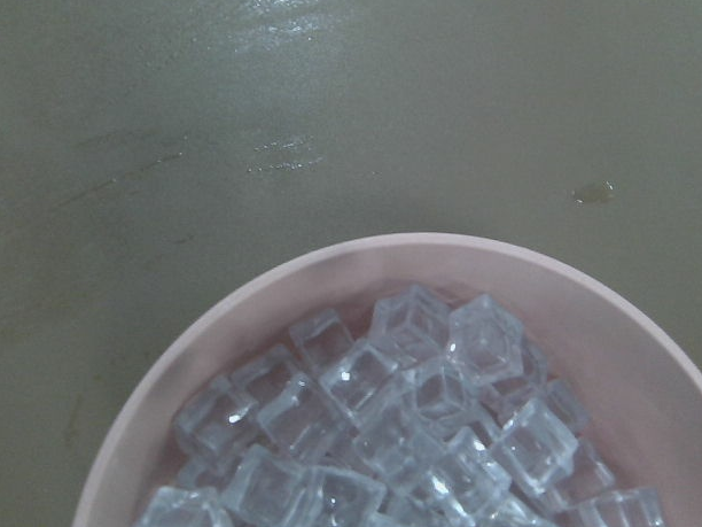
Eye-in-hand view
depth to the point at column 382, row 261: 171 mm
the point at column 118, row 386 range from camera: 241 mm
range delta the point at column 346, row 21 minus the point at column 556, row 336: 92 mm
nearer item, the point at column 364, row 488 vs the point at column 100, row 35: the point at column 364, row 488
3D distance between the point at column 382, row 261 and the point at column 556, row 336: 70 mm
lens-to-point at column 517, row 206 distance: 268 mm
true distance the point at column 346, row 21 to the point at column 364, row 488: 228 mm
